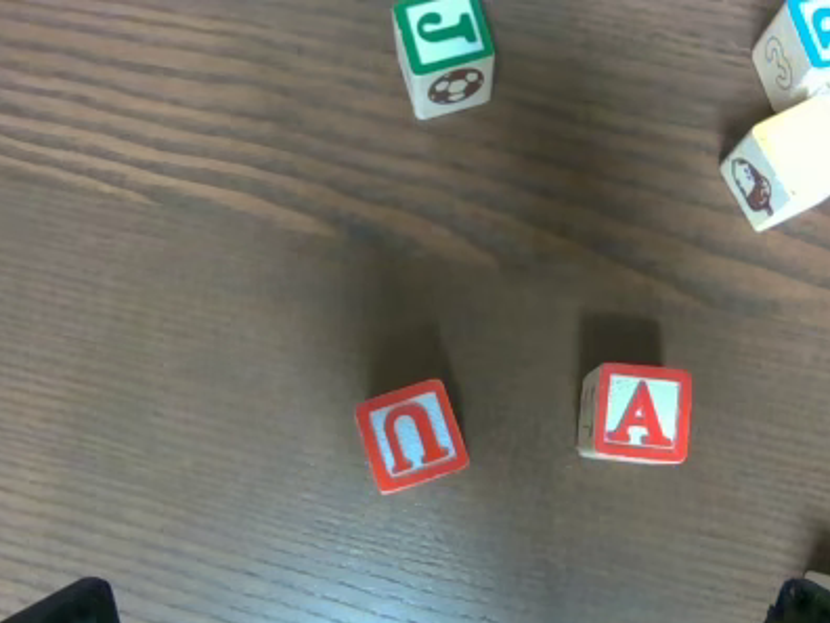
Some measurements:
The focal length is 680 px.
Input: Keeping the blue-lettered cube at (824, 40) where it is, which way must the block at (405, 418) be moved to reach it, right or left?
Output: right
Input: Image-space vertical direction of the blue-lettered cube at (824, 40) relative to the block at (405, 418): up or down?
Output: up
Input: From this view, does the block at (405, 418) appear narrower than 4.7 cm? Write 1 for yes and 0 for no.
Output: 1
